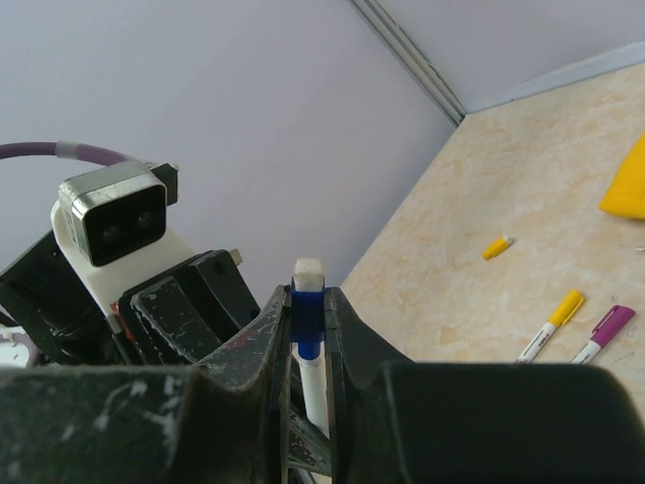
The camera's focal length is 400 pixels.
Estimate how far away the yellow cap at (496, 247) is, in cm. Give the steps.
True size ≈ 4.1 cm
Opposite edges: (483, 258), (509, 237)
Size in pixels = √((509 - 483)² + (258 - 237)²) = 33 px
Distance from the camera = focal length × true size / size in pixels = 400 × 4.1 / 33 = 49.7 cm
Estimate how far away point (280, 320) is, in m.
0.112
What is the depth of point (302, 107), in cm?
78.8
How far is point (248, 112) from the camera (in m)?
0.752
